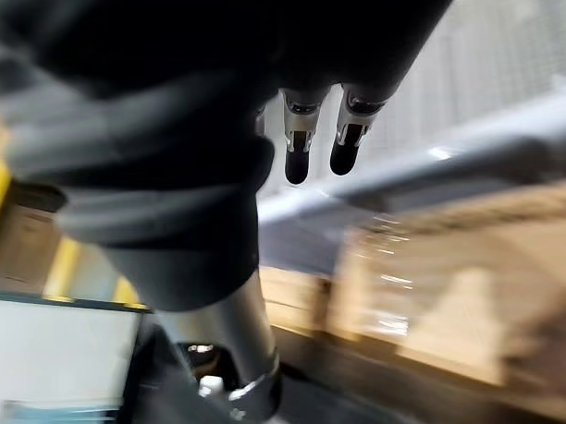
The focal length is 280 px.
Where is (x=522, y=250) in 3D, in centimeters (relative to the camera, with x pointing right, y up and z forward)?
(11.1, -1.8, 13.0)

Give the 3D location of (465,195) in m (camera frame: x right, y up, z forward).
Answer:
(0.137, 0.012, 0.213)

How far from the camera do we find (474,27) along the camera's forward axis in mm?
539

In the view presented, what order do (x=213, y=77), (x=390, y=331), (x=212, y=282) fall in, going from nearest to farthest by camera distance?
(x=213, y=77)
(x=212, y=282)
(x=390, y=331)

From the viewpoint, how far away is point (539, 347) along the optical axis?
0.265 ft

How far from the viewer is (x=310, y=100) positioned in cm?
12.8

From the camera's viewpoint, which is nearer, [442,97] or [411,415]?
[411,415]

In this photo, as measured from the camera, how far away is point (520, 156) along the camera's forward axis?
0.181m

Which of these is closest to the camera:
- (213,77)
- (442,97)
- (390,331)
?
(213,77)

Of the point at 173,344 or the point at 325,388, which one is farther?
the point at 325,388

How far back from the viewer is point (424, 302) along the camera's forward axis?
0.403 ft

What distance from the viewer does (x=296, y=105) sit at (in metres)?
0.135

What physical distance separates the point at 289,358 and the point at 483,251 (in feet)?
0.374

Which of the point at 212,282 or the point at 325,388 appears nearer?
the point at 212,282

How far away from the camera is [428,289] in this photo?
12.2 centimetres

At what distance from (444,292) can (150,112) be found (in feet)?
0.407

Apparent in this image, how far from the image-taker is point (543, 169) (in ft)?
0.590

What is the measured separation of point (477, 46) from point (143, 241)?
678 mm

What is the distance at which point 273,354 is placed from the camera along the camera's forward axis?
98 millimetres

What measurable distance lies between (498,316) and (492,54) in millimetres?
587

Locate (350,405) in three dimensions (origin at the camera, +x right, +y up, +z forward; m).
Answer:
(0.020, -0.059, 0.083)

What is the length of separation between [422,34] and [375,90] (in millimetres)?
24

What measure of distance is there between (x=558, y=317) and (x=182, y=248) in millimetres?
108
